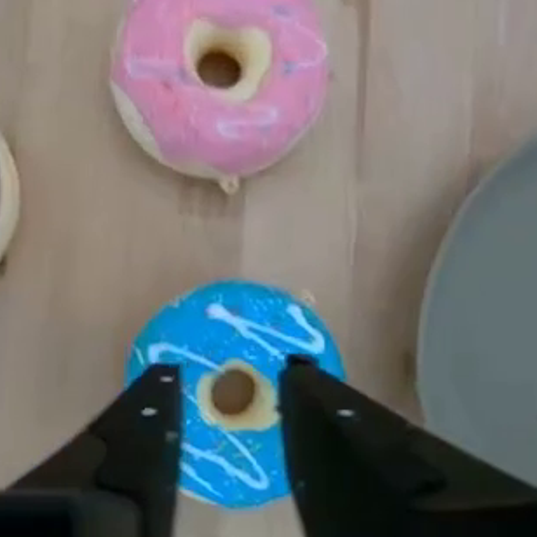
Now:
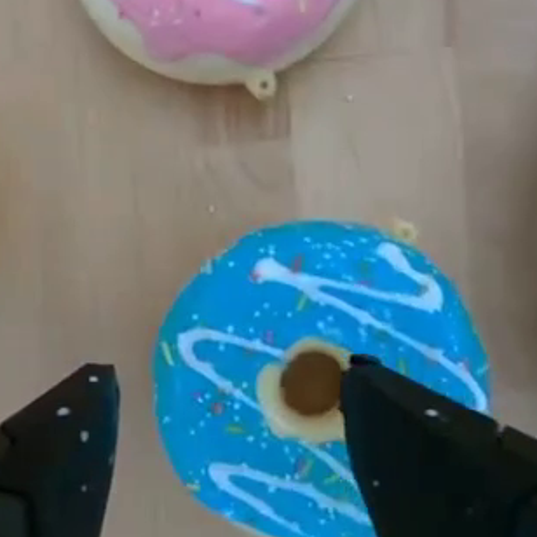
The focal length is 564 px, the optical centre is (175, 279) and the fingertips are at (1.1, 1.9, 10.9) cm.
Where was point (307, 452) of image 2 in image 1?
[223, 436]
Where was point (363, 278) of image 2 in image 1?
[276, 325]
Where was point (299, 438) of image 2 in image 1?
[219, 426]
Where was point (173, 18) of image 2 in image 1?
[180, 134]
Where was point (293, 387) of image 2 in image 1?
[220, 392]
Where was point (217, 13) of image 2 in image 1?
[209, 137]
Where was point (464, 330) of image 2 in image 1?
[334, 368]
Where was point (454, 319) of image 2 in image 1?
[330, 360]
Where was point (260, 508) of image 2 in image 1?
[187, 471]
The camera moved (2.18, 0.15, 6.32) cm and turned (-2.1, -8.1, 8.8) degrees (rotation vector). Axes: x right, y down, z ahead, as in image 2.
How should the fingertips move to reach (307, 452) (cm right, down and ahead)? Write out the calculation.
Same point in image 1: (223, 436)
Lens distortion: small
Corrected for the turn = (223, 436) rotated by (2.1, 8.1, -8.8) degrees = (326, 402)
Shift in y = 402 - 452 = -50 px
Pixels from centre = 402 - 279 = 123 px
Depth = (focal length * move down - pixels from centre * move ahead) / shift = (564 * 0.15 - 123 * 6.32) / (-50) = (84.6 - 777.36) / (-50) = -692.76 / (-50) = 13.9 cm
Right of the camera = (x - centre x) * depth / focal length = (307 - 175) * 13.9 / 564 = 3.3 cm
Down from the camera = (y - centre y) * depth / focal length = (452 - 279) * 13.9 / 564 = 4.3 cm
From the fingertips = (right, down, depth) - fingertips = (3.3, 4.3, 13.9) - (1.1, 1.9, 10.9) = (2.2, 2.4, 3.0) cm
Would the fingertips close on that exact spot? no
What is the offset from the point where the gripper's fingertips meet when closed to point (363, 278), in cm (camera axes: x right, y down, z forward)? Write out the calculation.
Same point in image 1: (276, 325)
Lens distortion: small
Corrected for the turn = (276, 325) rotated by (2.1, 8.1, -8.8) degrees = (365, 283)
Shift in y = 283 - 278 = 5 px, too small to triangulate
Depth ~ 13.6 cm
Right of the camera = (x - centre x) * depth / focal length = (363 - 175) * 13.6 / 564 = 4.5 cm
Down from the camera = (y - centre y) * depth / focal length = (278 - 279) * 13.6 / 564 = 0.0 cm
From the fingertips = (right, down, depth) - fingertips = (4.5, 0.0, 13.6) - (1.1, 1.9, 10.9) = (3.4, -1.9, 2.7) cm
Would the fingertips close on that exact spot? no
